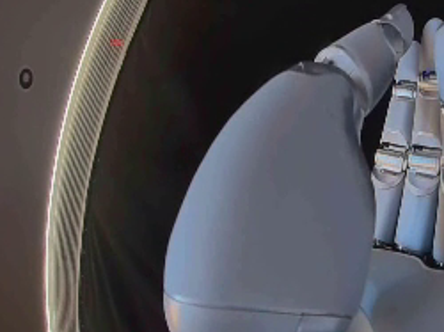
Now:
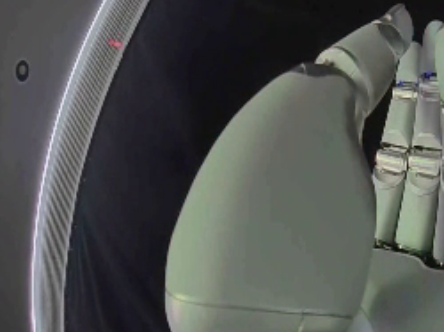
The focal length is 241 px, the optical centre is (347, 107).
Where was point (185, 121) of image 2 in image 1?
[192, 111]
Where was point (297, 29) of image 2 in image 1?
[301, 9]
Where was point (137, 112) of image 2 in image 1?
[143, 108]
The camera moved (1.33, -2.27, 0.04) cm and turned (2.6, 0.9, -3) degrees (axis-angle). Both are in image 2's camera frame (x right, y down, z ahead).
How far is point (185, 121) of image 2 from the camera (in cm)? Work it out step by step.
Same point in image 1: (192, 111)
Lens distortion: too large to triangulate
Estimated depth: about 72.7 cm
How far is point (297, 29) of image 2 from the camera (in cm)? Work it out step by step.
Same point in image 1: (301, 9)
Lens distortion: too large to triangulate
Estimated depth: about 73.0 cm
